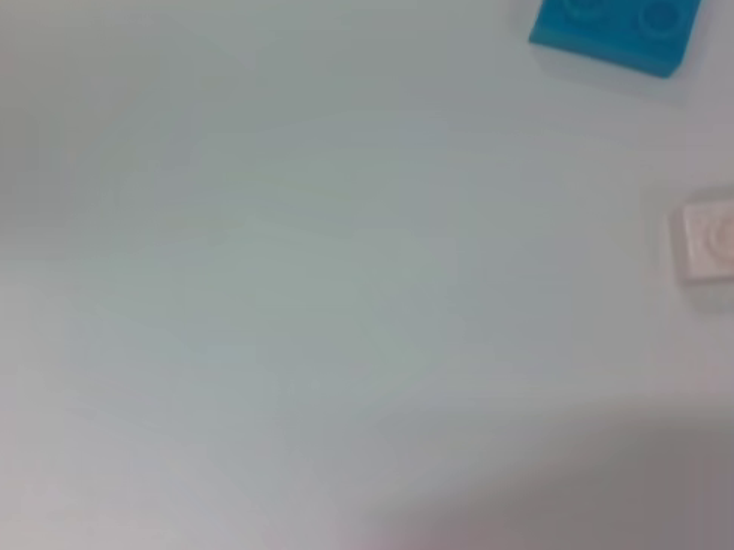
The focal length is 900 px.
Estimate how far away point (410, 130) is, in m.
0.204
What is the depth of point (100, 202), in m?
0.209
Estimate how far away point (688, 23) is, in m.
0.190
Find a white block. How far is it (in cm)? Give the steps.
Position in the image: (706, 242)
Opposite edges: (704, 202), (704, 280)
Apparent span = 280 - 202 = 78 px
Real span ≈ 1.6 cm
Depth = focal length * real span / apparent span = 900 * 1.6 / 78 = 18.5 cm
